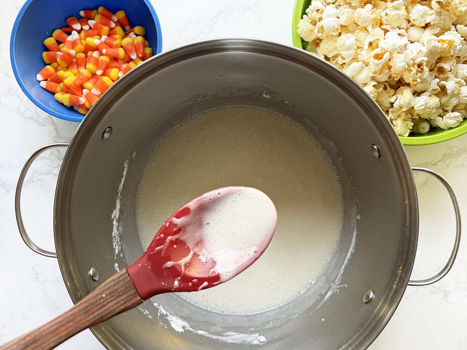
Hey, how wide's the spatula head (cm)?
6.3
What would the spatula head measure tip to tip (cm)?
11.7
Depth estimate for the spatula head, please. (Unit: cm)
45.2
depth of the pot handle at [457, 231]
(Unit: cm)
47.2
